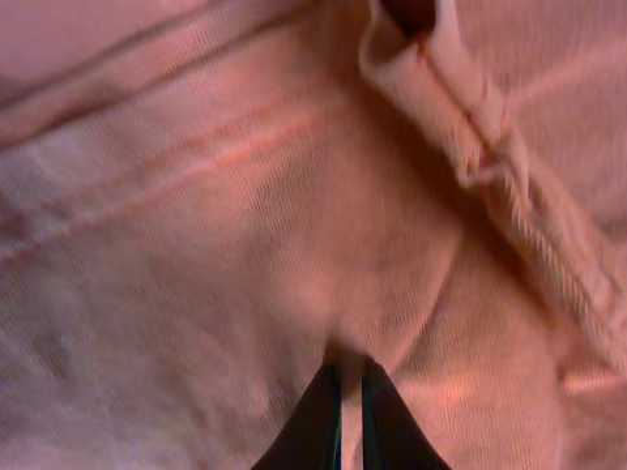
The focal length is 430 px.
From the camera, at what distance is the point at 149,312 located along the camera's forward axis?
0.316ft

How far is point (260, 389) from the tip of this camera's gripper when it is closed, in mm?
21

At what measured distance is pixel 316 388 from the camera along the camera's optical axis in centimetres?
8.0

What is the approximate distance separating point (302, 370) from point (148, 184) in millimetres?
51

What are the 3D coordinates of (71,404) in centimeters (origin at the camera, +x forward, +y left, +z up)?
(10.4, 5.6, -3.9)

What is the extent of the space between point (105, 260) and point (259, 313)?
35 millimetres

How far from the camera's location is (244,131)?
0.277ft

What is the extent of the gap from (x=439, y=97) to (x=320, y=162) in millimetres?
26

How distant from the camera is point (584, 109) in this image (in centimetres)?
8.1

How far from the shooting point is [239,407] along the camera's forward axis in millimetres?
99

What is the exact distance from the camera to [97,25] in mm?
83

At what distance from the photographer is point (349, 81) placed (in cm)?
8.0

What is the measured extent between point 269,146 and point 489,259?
52 millimetres

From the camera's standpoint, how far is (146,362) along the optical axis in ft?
0.324

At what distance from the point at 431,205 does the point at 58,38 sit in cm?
7.9

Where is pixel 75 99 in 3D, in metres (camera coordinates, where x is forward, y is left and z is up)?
(0.087, 0.046, 0.026)

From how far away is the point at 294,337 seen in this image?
3.69 inches

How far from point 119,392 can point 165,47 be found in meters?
0.076

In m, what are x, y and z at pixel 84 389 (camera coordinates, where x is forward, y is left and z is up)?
(0.102, 0.052, -0.036)

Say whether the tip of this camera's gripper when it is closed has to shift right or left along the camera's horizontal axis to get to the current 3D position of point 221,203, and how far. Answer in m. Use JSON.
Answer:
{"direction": "left", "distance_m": 0.027}

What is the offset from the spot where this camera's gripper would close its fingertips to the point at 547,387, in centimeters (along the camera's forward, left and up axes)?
(0.1, -4.7, -0.2)
